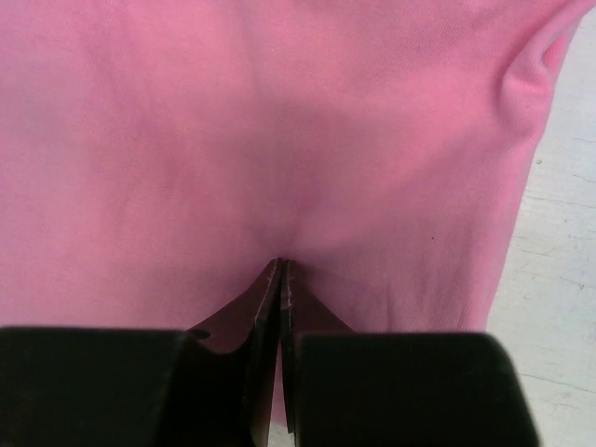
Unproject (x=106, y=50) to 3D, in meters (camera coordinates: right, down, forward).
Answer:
(-0.073, -0.068, 0.137)

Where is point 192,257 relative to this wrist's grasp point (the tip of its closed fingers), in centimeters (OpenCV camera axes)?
(-3.7, -0.5, 0.1)

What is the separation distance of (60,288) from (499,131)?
0.19 metres

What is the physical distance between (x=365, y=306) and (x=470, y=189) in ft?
0.20

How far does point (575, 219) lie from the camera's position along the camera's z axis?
0.14 m

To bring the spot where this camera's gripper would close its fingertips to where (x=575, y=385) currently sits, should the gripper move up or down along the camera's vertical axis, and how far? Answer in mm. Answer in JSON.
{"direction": "down", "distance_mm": 50}

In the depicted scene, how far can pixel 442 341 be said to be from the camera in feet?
0.12

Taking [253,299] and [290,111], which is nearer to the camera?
[253,299]

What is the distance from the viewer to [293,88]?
0.13 m

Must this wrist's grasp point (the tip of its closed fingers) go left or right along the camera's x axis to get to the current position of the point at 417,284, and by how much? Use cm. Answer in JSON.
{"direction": "right", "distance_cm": 5.4}

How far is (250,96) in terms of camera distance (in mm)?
137

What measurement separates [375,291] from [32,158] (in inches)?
5.85

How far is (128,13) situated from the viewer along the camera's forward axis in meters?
0.13

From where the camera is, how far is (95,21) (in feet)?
0.44

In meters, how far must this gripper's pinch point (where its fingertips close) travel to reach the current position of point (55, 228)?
0.10

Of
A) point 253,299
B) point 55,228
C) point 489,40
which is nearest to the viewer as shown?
point 253,299

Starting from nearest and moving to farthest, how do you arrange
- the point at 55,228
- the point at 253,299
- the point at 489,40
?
the point at 253,299
the point at 489,40
the point at 55,228

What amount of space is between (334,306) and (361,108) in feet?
0.26

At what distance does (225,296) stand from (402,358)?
127 millimetres

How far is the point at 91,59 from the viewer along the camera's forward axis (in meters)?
0.14

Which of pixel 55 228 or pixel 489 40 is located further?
pixel 55 228

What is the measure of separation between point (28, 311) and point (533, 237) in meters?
0.21

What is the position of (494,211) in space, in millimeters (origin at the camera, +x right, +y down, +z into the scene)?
(74, -7, 138)

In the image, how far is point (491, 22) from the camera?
0.13 meters

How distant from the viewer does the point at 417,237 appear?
142 millimetres

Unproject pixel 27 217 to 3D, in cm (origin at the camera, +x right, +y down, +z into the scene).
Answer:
(-11.3, -0.5, 15.0)

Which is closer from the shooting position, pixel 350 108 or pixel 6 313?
pixel 350 108
